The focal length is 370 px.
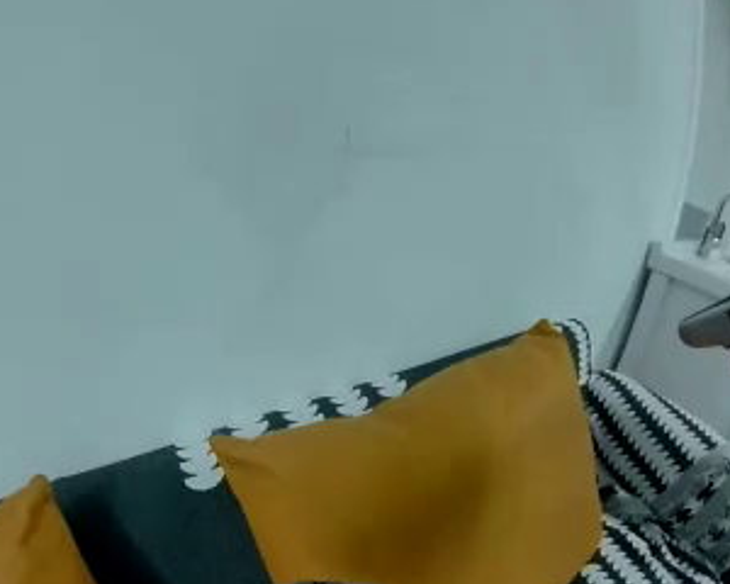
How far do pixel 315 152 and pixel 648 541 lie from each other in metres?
0.83

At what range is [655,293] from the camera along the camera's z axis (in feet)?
3.08

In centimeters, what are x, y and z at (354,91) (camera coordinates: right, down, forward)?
(-0.8, -20.1, 37.2)

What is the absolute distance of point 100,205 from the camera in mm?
271

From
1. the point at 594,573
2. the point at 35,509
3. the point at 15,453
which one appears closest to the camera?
the point at 35,509

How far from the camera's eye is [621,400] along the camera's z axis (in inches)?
26.15

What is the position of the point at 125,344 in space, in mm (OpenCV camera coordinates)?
(-221, 37, 302)

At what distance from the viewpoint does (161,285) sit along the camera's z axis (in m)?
0.31

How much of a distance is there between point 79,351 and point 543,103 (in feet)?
2.15

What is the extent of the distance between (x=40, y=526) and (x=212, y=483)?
17.5 cm

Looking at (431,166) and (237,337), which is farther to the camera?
(431,166)

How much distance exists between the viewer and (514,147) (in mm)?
518

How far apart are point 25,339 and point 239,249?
211mm

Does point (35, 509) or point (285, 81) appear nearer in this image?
point (35, 509)

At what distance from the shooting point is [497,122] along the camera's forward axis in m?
0.49

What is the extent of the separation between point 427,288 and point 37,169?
1.425 feet

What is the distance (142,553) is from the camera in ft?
0.88

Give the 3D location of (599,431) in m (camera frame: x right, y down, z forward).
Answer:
(0.498, 0.258, 0.664)

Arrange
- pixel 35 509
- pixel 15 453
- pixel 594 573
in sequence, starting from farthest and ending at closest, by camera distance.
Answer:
pixel 594 573 > pixel 15 453 > pixel 35 509

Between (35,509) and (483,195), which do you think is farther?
(483,195)

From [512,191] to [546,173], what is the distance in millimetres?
89

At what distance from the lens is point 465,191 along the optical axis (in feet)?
1.61

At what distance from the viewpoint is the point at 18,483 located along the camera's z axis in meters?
0.25
